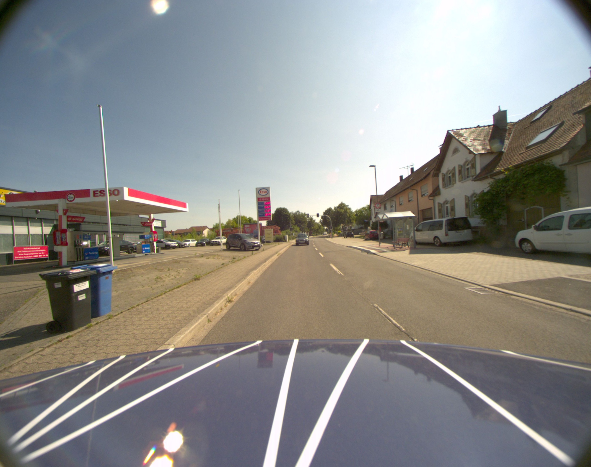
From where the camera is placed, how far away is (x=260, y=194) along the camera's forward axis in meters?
25.4

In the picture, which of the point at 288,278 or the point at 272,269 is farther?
the point at 272,269

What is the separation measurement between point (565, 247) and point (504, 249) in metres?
3.35

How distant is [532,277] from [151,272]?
43.6 feet

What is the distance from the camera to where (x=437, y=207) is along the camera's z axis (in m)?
21.2

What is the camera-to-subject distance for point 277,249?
22026mm

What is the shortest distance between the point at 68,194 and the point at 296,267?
50.5 feet

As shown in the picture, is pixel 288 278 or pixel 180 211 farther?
pixel 180 211

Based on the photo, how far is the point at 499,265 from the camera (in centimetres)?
769

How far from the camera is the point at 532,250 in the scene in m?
8.86

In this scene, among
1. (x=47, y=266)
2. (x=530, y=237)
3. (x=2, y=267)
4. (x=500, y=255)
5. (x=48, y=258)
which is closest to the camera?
(x=530, y=237)

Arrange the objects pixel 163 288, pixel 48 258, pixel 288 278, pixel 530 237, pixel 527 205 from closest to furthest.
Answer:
pixel 163 288 → pixel 288 278 → pixel 530 237 → pixel 527 205 → pixel 48 258

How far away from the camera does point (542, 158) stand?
10.4m

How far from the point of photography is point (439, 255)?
1092 cm

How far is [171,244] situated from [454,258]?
113ft

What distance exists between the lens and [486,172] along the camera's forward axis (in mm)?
14116

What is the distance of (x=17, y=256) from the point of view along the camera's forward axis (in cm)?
1666

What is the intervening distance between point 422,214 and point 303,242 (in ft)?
49.5

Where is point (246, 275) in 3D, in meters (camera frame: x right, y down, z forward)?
(-1.95, 1.53, 8.05)

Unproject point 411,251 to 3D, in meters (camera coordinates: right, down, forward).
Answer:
(7.39, 1.02, 13.36)

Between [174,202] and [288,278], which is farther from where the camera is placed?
[174,202]

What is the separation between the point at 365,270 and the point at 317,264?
2.69 meters

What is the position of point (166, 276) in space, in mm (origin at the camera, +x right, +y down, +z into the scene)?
(-5139, 1587, 8169)
